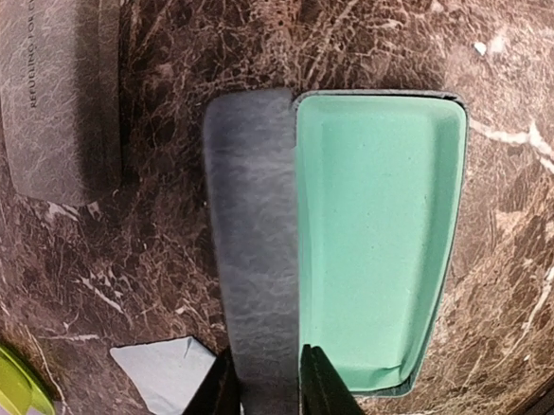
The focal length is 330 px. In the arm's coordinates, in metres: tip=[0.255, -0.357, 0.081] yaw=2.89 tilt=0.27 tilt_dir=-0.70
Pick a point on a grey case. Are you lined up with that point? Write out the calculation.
Grey case: pixel (60, 8)
Going straight down, the gripper lands at: (271, 361)
Error right in the picture ≈ -0.098 m
Error up in the picture ≈ 0.124 m
Picture right, in the arm's axes = (cos(yaw), sin(yaw)) = (cos(2.89), sin(2.89)) = (-0.969, 0.249)
Picture up, in the arm's axes = (-sin(yaw), cos(yaw)) = (-0.249, -0.969)
Move = error right · picture right + error up · picture up = -0.098 · (-0.969, 0.249) + 0.124 · (-0.249, -0.969) = (0.064, -0.145) m
Goal = tip + move = (0.255, -0.357) + (0.064, -0.145) = (0.319, -0.502) m
Distance to move = √(0.064² + (-0.145)²) = 0.158 m
Lined up (within 0.02 m)? 0.158 ≥ 0.02, so no
